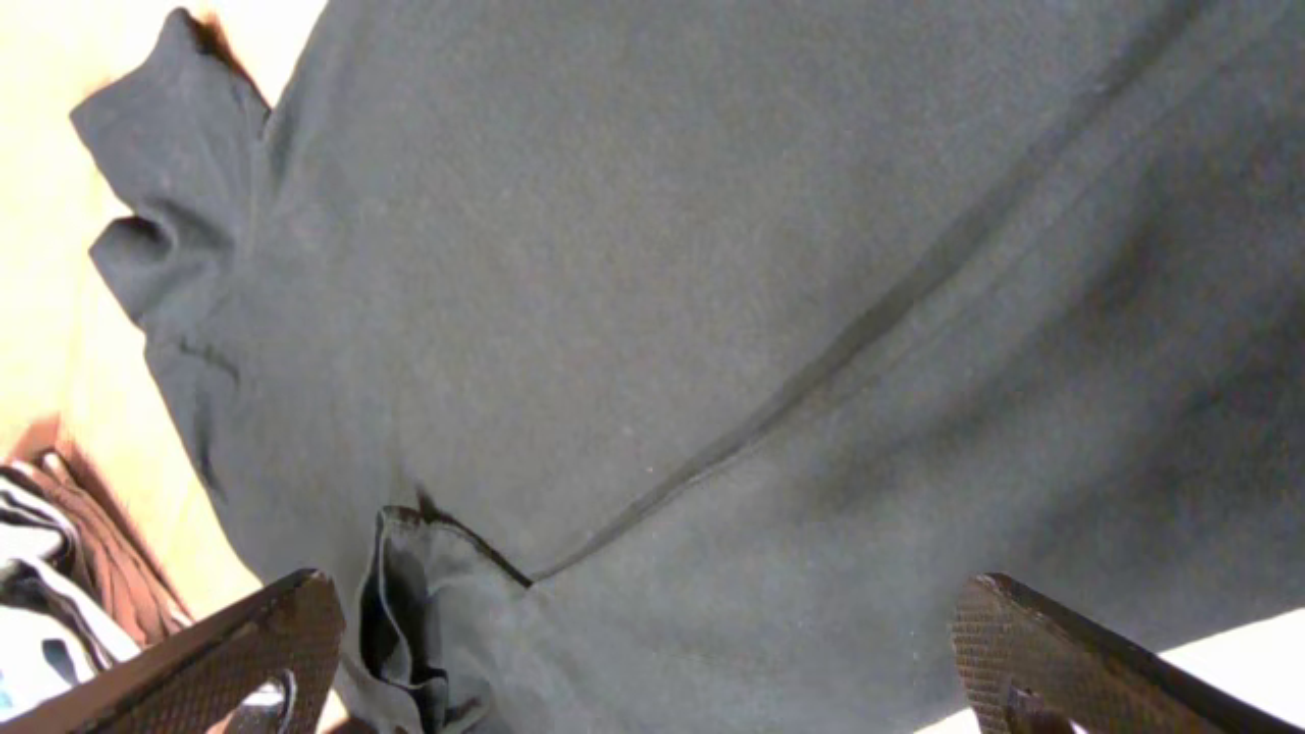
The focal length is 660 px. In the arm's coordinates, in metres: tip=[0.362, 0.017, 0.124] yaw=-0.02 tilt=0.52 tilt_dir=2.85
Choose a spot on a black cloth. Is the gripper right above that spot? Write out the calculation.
Black cloth: pixel (771, 298)
Where the gripper would land: (854, 367)
Gap right in the picture ≈ -0.028 m
Gap up in the picture ≈ 0.019 m
Picture right, in the arm's axes = (cos(yaw), sin(yaw)) = (cos(-0.02), sin(-0.02)) = (1.000, -0.020)
Picture up, in the arm's axes = (-sin(yaw), cos(yaw)) = (0.020, 1.000)
Move = gap right * picture right + gap up * picture up = -0.028 * (1.000, -0.020) + 0.019 * (0.020, 1.000) = (-0.028, 0.020) m
Target = tip + move = (0.362, 0.017) + (-0.028, 0.020) = (0.334, 0.037) m
Distance to move = sqrt((-0.028)^2 + 0.020^2) = 0.034 m
Lined up (within 0.02 m)? 0.034 >= 0.02, so no
